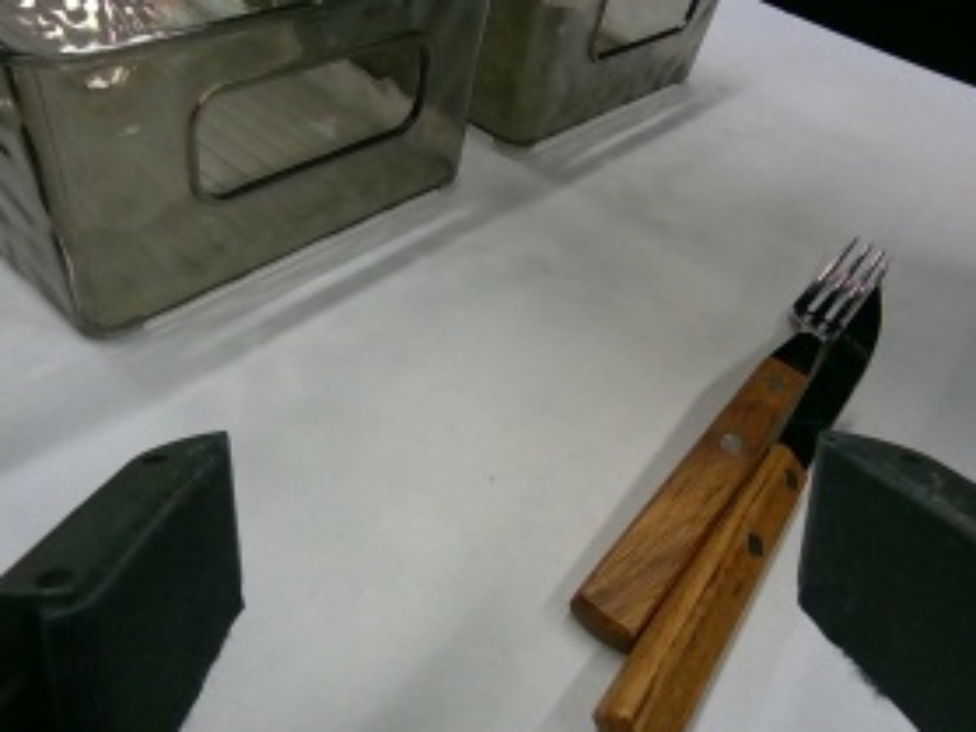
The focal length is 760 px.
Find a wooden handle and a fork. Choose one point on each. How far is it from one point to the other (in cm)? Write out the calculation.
Wooden handle: at (645, 712), depth ≈ 14.3 cm
Fork: at (627, 583), depth ≈ 16.7 cm
Offset across the image ≈ 1.9 cm
Depth offset = 16.7 - 14.3 = 2.4 cm
Distance = √(offset across the image² + depth offset²) = √(1.9² + 2.4²) = 3.1 cm
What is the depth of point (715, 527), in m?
0.181
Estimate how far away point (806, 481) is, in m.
0.199
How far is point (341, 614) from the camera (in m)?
0.163
